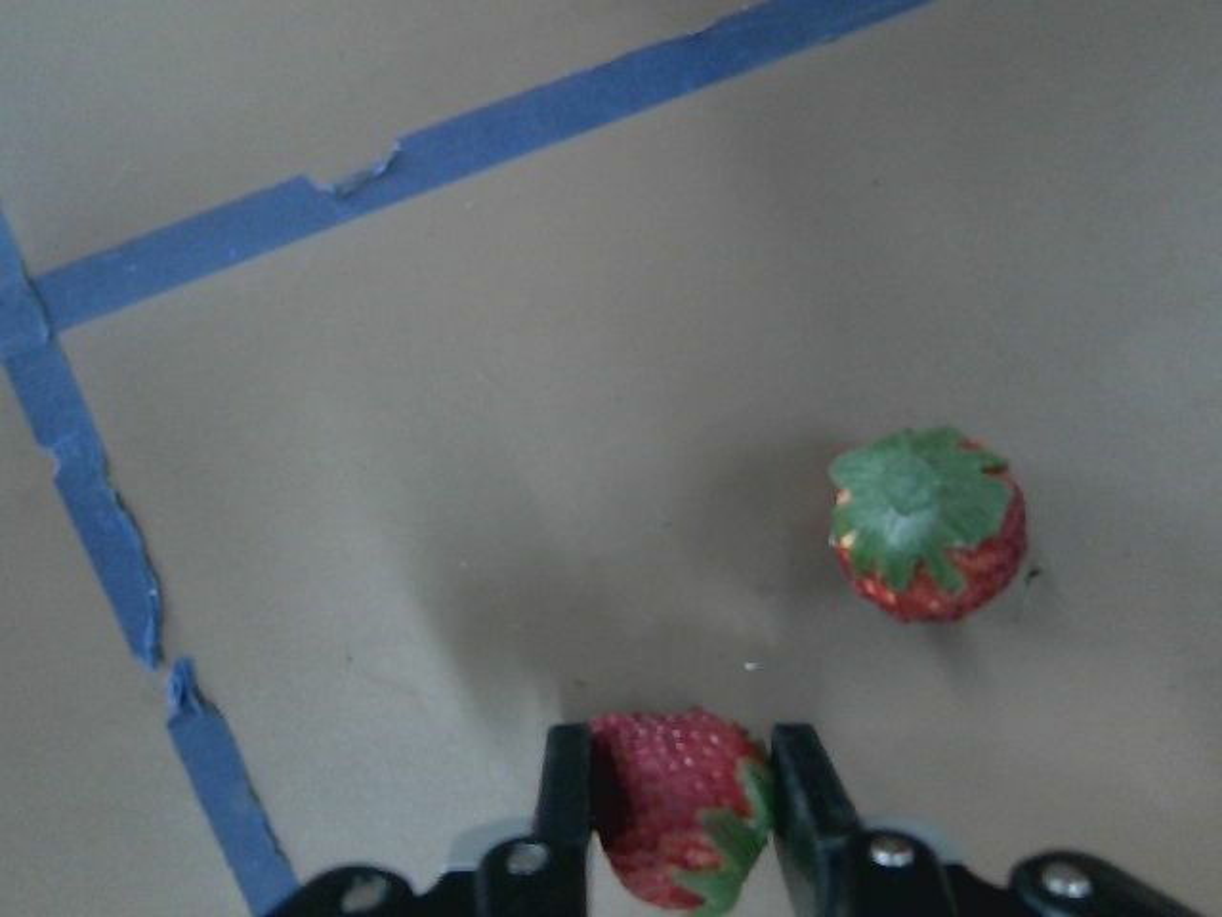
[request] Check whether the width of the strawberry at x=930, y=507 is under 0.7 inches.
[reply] no
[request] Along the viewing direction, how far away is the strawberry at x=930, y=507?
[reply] about 5.4 inches
